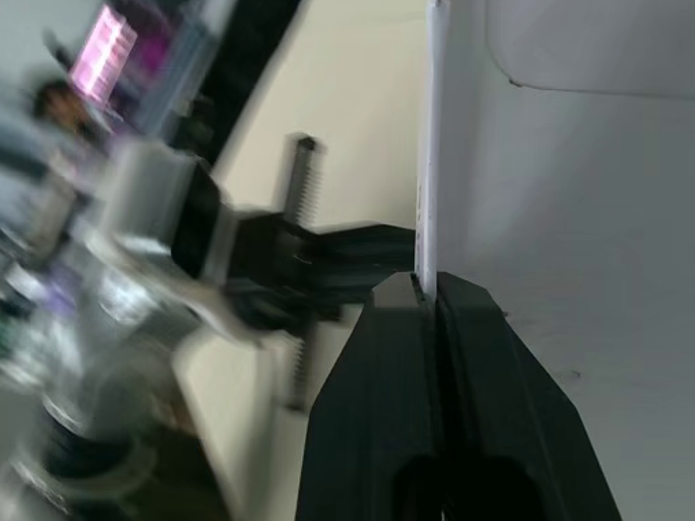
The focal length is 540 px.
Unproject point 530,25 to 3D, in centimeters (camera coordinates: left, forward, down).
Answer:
(-4.5, 13.0, -5.9)

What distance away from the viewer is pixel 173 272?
19.5cm

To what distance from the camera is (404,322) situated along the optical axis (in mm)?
74

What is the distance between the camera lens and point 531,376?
66 mm

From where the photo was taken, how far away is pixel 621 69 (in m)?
0.129

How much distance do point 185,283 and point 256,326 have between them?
0.126 ft

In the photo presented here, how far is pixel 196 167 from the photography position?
197mm

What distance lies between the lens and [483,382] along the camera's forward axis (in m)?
0.066

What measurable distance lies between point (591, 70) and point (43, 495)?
13.61 inches

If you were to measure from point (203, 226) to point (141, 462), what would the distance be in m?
0.208

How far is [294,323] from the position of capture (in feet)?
0.743

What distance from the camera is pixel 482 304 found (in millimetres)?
78

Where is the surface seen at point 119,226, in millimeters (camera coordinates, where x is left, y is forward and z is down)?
(77, 186, -12)

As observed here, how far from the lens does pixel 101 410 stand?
298 mm

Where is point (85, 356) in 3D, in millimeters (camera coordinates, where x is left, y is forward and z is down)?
(132, 278, 48)
